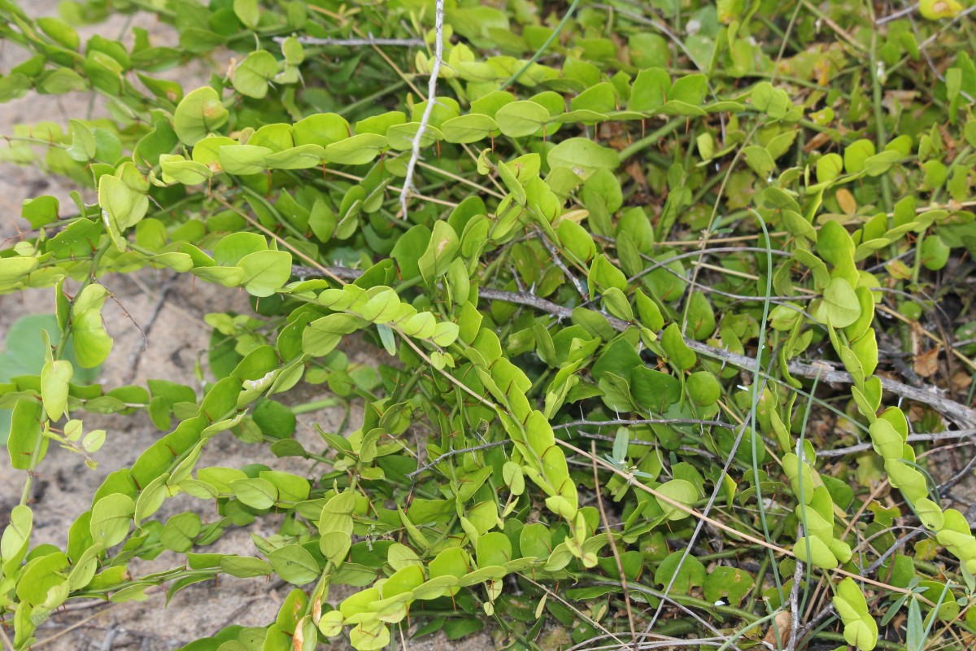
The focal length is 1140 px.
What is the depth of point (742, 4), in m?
0.648
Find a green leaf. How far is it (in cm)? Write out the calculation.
Location: (120, 207)
Edges: (115, 176), (125, 249)
Apparent size = sqrt((125 - 115)^2 + (249 - 176)^2) = 74 px
Real size ≈ 3.3 cm
Distance = focal length * real size / apparent size = 1140 * 3.3 / 74 = 50.8 cm
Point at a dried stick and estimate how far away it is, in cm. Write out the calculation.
Location: (355, 42)
Edges: (274, 40), (423, 42)
Apparent size = sqrt((423 - 274)^2 + (42 - 40)^2) = 149 px
Real size ≈ 8.7 cm
Distance = focal length * real size / apparent size = 1140 * 8.7 / 149 = 66.6 cm
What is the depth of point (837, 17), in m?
0.703
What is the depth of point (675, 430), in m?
0.572
